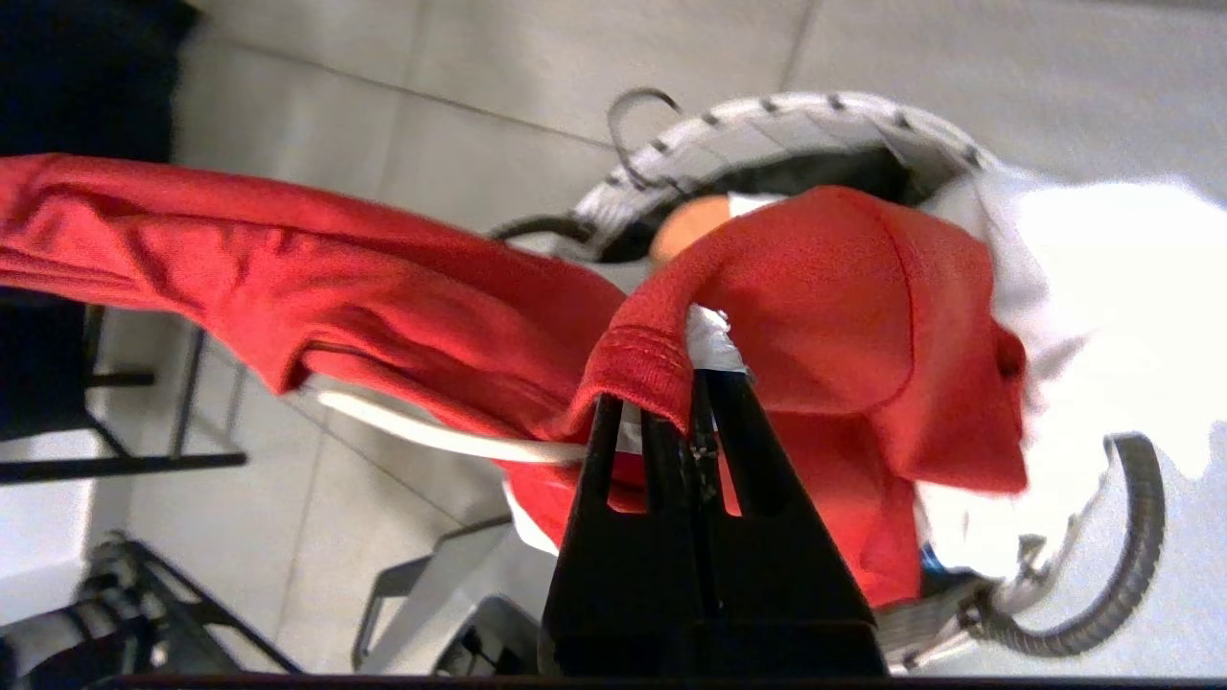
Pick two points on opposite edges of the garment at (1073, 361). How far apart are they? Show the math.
Actual size ≈ 15.6 cm
Endpoints: (1071, 515), (1076, 186)
Size in the image = √((1076 − 1071)² + (515 − 186)²) = 329 px
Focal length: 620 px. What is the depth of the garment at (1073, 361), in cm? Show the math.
Depth = focal length × actual size ÷ size in the image = 620 × 15.6 ÷ 329 = 29.4 cm
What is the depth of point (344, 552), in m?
1.107
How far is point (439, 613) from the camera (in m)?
0.652
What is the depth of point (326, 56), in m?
1.091
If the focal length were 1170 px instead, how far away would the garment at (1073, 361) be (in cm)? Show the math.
Depth = focal length × actual size ÷ size in the image = 1170 × 15.6 ÷ 329 = 55.5 cm
